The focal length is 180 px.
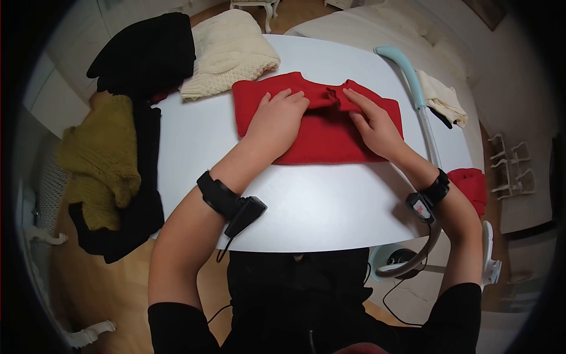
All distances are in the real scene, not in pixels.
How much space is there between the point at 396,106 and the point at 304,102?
25.9 cm

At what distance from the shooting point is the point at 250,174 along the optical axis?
9.53 inches

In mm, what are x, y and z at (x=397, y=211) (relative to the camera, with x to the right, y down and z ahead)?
(225, 68, 319)

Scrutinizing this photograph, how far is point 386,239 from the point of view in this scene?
305mm

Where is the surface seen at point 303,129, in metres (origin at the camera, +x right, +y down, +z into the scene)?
(0.028, -0.091, 0.325)

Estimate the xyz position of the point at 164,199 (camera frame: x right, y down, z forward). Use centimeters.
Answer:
(-22.8, 3.8, 27.5)

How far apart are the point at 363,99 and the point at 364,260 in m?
0.45

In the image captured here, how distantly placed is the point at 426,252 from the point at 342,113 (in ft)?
1.28

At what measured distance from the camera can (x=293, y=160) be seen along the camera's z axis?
304 millimetres

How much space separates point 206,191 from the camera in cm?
22.4

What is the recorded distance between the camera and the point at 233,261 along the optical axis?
449mm

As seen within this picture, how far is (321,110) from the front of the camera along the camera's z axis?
35.0 cm

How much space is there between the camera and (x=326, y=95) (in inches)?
13.07

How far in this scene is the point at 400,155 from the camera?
0.866ft

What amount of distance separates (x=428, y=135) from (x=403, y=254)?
79.3 cm

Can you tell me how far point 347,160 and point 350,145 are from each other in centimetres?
3.2

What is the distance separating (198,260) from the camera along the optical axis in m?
0.23
